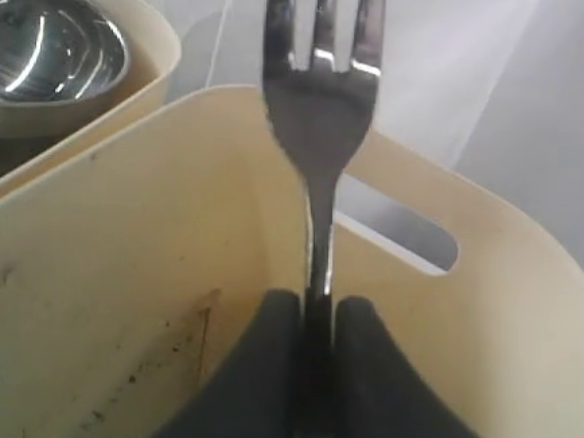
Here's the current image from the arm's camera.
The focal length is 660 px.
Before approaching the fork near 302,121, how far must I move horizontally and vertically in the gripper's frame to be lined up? 0.003m to the left, then 0.037m up
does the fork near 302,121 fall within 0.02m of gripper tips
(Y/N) N
